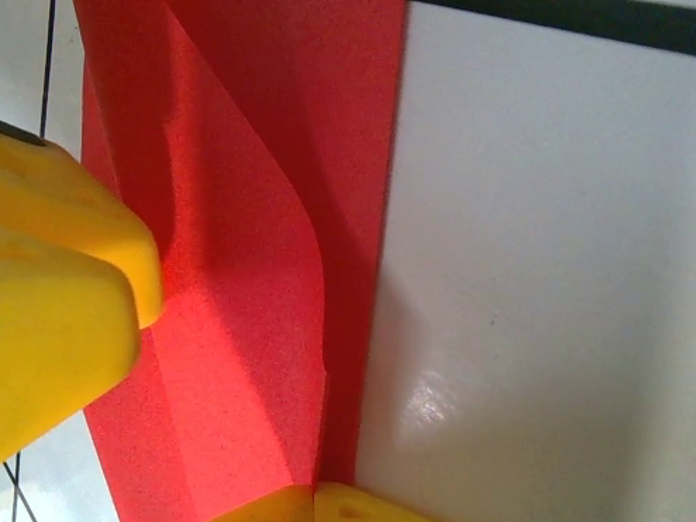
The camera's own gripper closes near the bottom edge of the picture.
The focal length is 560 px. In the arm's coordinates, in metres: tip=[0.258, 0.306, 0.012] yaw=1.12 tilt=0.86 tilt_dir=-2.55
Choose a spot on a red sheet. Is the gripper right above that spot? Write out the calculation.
Red sheet: pixel (238, 95)
Spot straight below the gripper: (324, 509)
Offset right in the image ≈ -0.014 m
Offset up in the image ≈ 0.071 m
Image right, in the arm's axes = (cos(yaw), sin(yaw)) = (cos(1.12), sin(1.12)) = (0.436, 0.900)
Image up, in the arm's axes = (-sin(yaw), cos(yaw)) = (-0.900, 0.436)
Move = offset right * image right + offset up * image up = -0.014 * (0.436, 0.900) + 0.071 * (-0.900, 0.436) = (-0.070, 0.018) m
New position = tip + move = (0.258, 0.306) + (-0.070, 0.018) = (0.188, 0.324) m
Distance to move = sqrt((-0.070)^2 + 0.018^2) = 0.072 m
Lined up (within 0.02 m)? 0.072 >= 0.02, so no
